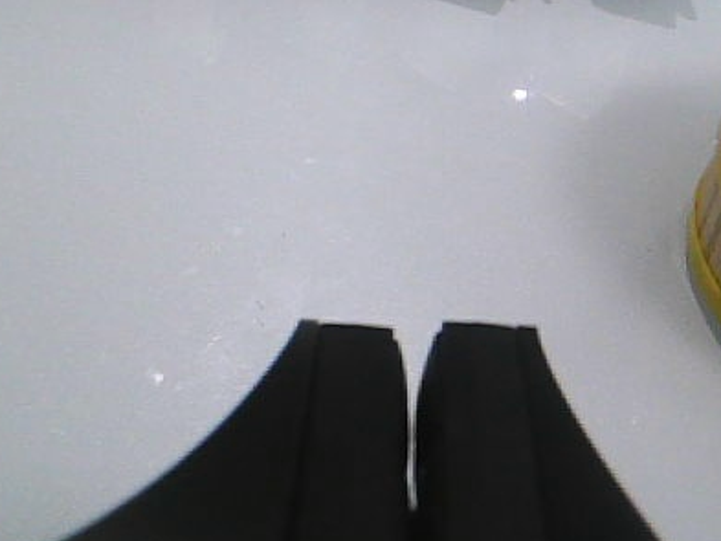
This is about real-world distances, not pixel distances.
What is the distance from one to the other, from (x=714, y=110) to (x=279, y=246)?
0.28 meters

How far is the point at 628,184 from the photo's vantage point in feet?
1.59

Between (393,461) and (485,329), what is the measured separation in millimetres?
32

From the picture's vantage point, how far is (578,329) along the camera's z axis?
0.42 metres

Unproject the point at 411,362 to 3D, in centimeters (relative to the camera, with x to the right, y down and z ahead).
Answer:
(2.3, 4.0, 40.2)

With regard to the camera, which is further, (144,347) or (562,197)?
(562,197)

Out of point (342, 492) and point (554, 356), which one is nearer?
point (342, 492)

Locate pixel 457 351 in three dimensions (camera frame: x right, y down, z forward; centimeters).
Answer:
(1.2, 1.0, 10.8)

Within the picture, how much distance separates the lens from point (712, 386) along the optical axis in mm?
397

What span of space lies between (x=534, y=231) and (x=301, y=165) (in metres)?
0.13

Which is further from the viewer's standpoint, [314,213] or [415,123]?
[415,123]

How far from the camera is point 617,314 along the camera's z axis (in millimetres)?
424

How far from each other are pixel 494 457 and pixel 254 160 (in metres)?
0.42

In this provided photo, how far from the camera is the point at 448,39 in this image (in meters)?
0.58

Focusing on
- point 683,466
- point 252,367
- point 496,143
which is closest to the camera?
point 683,466

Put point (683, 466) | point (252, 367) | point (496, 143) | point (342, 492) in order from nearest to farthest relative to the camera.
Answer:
point (342, 492), point (683, 466), point (252, 367), point (496, 143)

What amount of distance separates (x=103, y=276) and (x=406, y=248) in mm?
145

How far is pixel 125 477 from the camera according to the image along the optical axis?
36.7cm

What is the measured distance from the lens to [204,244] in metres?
0.45

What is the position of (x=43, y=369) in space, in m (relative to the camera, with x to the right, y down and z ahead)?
(-0.135, 0.041, 0.400)

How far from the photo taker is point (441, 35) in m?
0.58

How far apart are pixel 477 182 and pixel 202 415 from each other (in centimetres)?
19.4

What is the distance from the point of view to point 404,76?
55.0 cm
